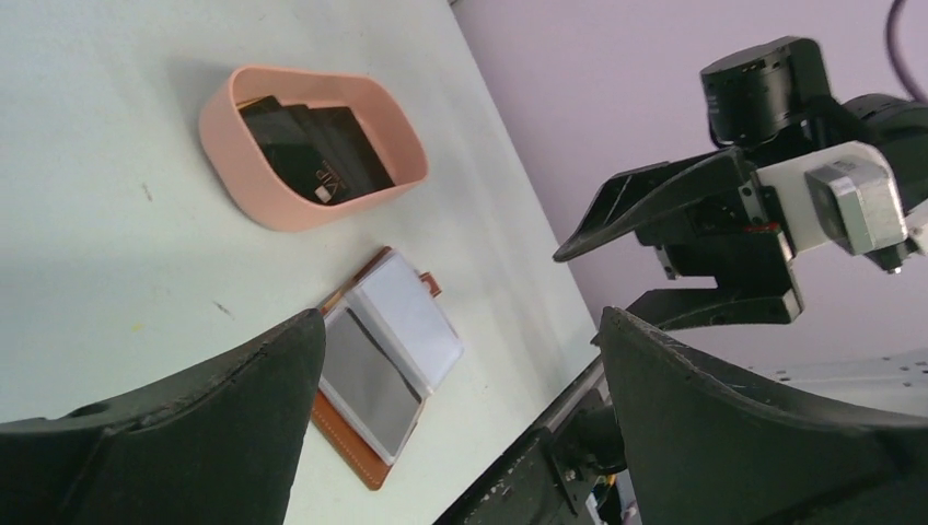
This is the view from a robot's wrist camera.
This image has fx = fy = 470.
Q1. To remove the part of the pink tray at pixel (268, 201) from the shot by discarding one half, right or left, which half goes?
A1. left

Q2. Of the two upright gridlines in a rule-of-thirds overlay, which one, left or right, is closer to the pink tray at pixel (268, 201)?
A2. left

